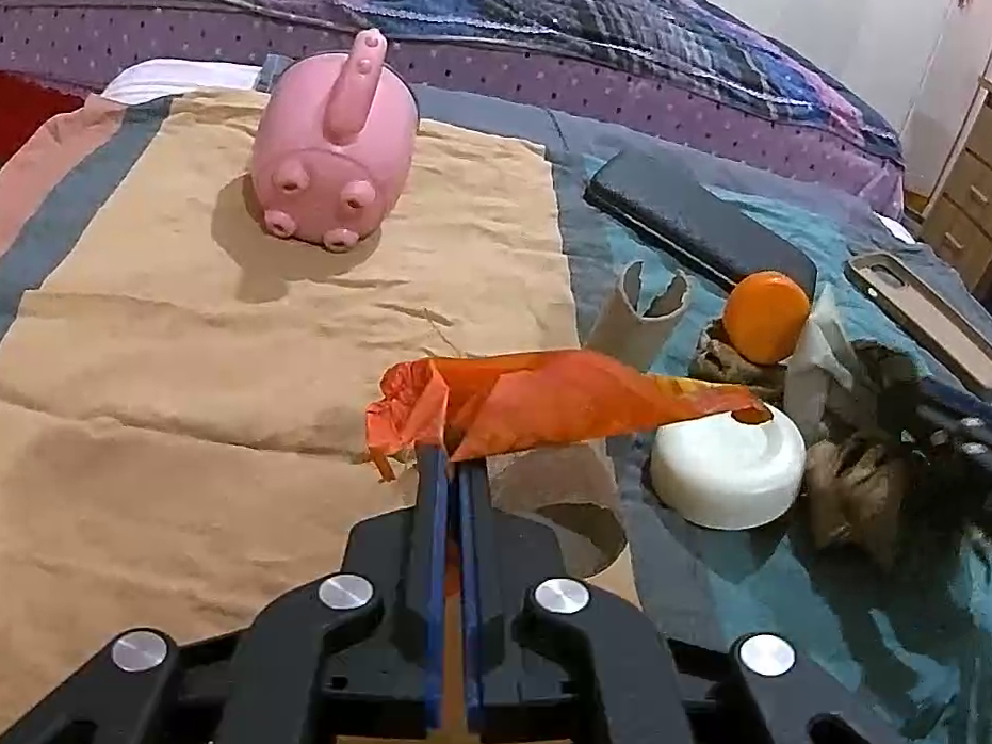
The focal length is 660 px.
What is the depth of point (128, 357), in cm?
21.1
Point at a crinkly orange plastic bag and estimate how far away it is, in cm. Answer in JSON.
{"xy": [477, 407], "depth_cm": 12.2}
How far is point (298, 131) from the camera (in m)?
0.266
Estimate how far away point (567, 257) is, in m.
0.333
